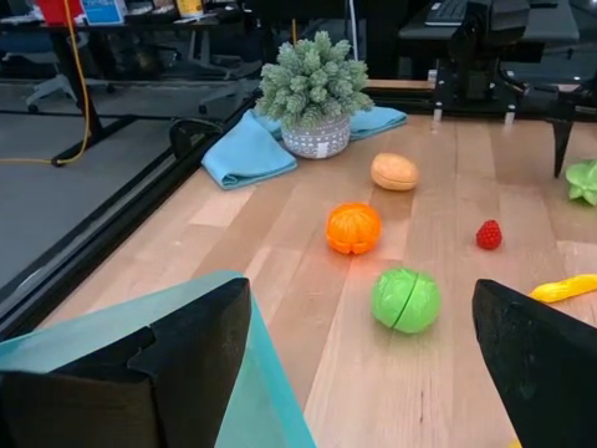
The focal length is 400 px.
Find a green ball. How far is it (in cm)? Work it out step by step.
Position in the image: (406, 294)
Edges: (373, 289), (438, 311)
Size in pixels = √((438 − 373)² + (311 − 289)²) = 69 px
Physical size ≈ 4.9 cm
Depth = focal length × physical size ÷ size in pixels = 400 × 4.9 ÷ 69 = 28.4 cm
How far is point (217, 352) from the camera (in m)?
0.083
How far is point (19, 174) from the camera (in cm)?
239.6
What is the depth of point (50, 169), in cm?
241.9
